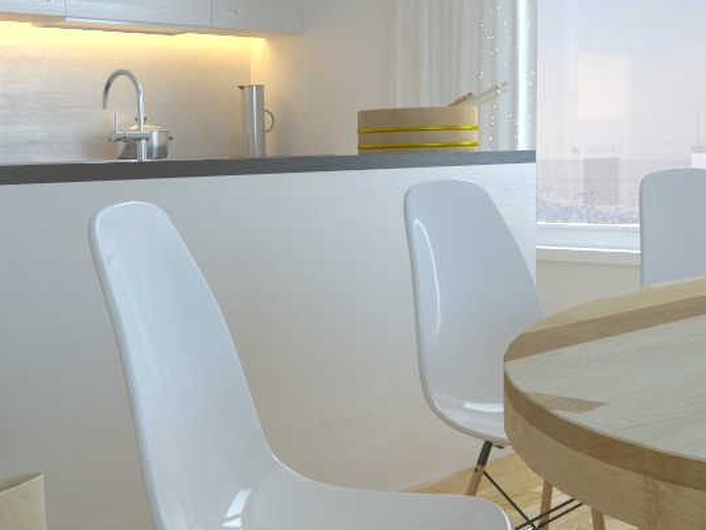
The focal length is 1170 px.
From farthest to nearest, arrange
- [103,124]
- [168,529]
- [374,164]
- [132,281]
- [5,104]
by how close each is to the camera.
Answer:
[103,124]
[5,104]
[374,164]
[132,281]
[168,529]

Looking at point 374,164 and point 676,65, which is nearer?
point 374,164

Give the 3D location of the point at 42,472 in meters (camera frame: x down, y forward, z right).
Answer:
(0.44, 2.43, -0.66)

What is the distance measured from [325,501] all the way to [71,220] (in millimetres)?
1067

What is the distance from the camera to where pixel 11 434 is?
7.76 feet

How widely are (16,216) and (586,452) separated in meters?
1.65

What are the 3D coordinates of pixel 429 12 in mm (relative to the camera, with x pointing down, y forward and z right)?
(-1104, 5174, 329)

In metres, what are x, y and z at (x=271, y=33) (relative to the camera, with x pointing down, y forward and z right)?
(-1.14, 5.73, -0.40)

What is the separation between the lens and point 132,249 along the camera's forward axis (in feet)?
4.90

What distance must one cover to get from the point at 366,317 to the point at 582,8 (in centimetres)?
224

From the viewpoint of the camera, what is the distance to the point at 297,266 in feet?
9.76

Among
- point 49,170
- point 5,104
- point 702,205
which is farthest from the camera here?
point 5,104

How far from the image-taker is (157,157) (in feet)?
17.3

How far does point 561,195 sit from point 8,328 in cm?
311

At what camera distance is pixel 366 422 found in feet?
10.5

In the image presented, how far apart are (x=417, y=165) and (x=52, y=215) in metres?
1.22

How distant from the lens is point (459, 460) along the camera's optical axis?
3.53m

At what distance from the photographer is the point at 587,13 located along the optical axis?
15.9 ft

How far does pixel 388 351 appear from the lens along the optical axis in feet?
10.7

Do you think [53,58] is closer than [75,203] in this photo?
No

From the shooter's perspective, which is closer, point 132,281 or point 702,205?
point 132,281

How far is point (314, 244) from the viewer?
9.90 feet

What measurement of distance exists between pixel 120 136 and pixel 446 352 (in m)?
0.93
